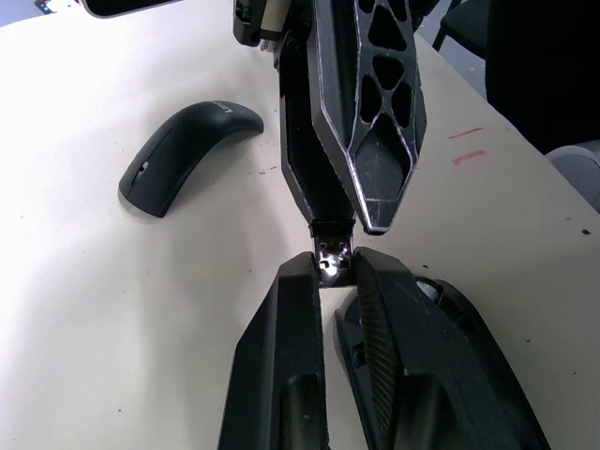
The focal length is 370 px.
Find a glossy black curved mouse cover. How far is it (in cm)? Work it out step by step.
Location: (165, 161)
Opposite edges: (128, 200), (238, 105)
Span in pixels = √((238 - 128)² + (200 - 105)²) = 145 px
True span ≈ 10.0 cm
Distance = focal length · true span / span in pixels = 370 · 10.0 / 145 = 25.5 cm
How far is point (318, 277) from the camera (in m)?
0.094
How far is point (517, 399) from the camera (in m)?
0.124
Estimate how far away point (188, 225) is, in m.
0.234
